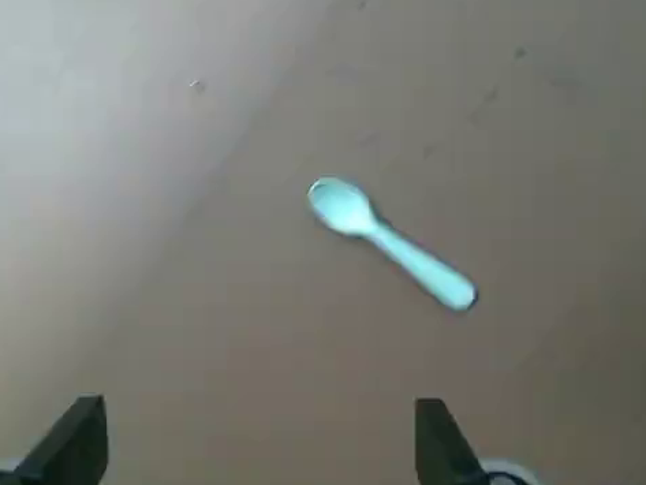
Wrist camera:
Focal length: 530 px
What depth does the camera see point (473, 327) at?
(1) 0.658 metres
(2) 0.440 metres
(2) 0.440 metres
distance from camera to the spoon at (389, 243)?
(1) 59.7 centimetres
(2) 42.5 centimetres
(2) 42.5 centimetres
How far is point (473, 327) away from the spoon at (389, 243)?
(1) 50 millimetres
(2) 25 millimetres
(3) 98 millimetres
(3) 98 millimetres
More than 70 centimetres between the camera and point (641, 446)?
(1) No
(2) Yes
(1) No
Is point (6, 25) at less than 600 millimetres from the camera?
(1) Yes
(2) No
(1) Yes
